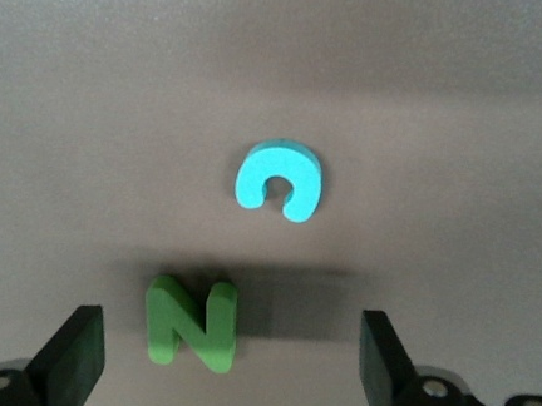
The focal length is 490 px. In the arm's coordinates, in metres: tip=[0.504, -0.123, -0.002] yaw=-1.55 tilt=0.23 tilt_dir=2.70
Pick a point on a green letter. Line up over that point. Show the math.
Green letter: pixel (173, 313)
Where the gripper would land: (231, 336)
Offset right in the image ≈ -0.019 m
Offset up in the image ≈ 0.010 m
Image right, in the arm's axes = (cos(yaw), sin(yaw)) = (cos(-1.55), sin(-1.55)) = (0.021, -1.000)
Image up, in the arm's axes = (-sin(yaw), cos(yaw)) = (1.000, 0.021)
Move = offset right * image right + offset up * image up = -0.019 * (0.021, -1.000) + 0.010 * (1.000, 0.021) = (0.010, 0.019) m
New position = tip + move = (0.504, -0.123) + (0.010, 0.019) = (0.514, -0.104) m
Distance to move = sqrt(0.010^2 + 0.019^2) = 0.021 m
Lined up already (within 0.02 m)? 0.021 >= 0.02, so no
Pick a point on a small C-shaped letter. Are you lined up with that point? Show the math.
Small C-shaped letter: pixel (287, 159)
Where the gripper would land: (231, 336)
Offset right in the image ≈ 0.019 m
Offset up in the image ≈ 0.065 m
Image right, in the arm's axes = (cos(yaw), sin(yaw)) = (cos(-1.55), sin(-1.55)) = (0.021, -1.000)
Image up, in the arm's axes = (-sin(yaw), cos(yaw)) = (1.000, 0.021)
Move = offset right * image right + offset up * image up = 0.019 * (0.021, -1.000) + 0.065 * (1.000, 0.021) = (0.065, -0.018) m
New position = tip + move = (0.504, -0.123) + (0.065, -0.018) = (0.569, -0.141) m
Distance to move = sqrt(0.065^2 + (-0.018)^2) = 0.067 m
Lined up (within 0.02 m)? 0.067 >= 0.02, so no
